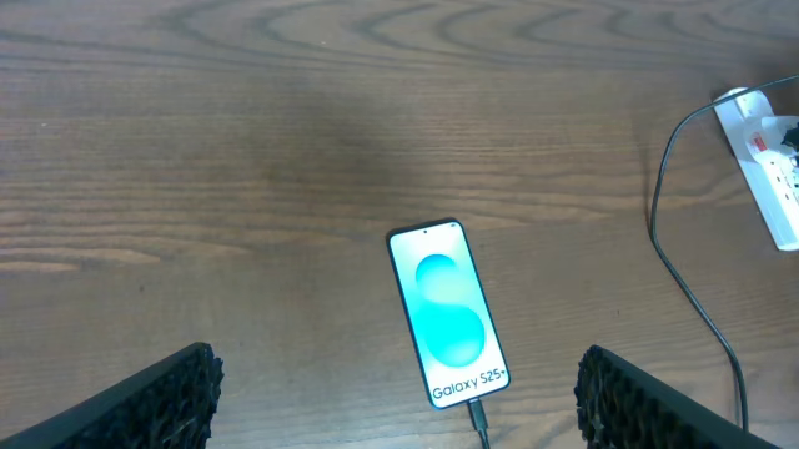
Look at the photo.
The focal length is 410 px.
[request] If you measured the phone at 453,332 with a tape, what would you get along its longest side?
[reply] around 6.3 inches
